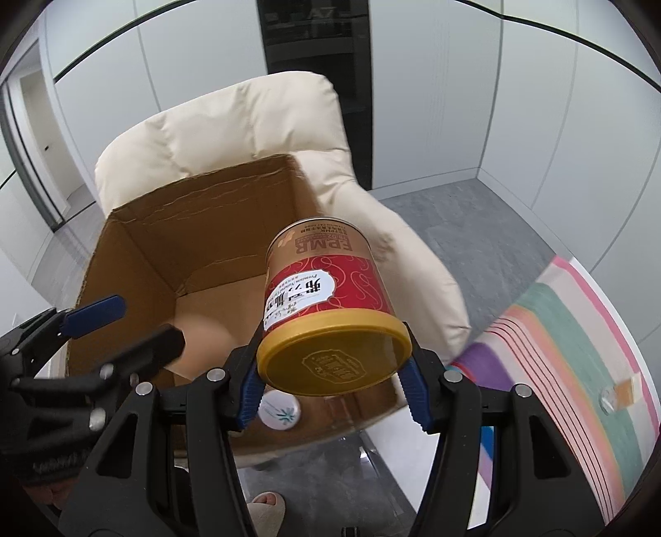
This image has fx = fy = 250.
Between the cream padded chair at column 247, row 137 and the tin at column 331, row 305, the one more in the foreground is the tin.
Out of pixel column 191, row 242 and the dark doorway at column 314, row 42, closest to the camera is pixel column 191, row 242.
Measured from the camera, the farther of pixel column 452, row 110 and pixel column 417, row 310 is pixel column 452, row 110.
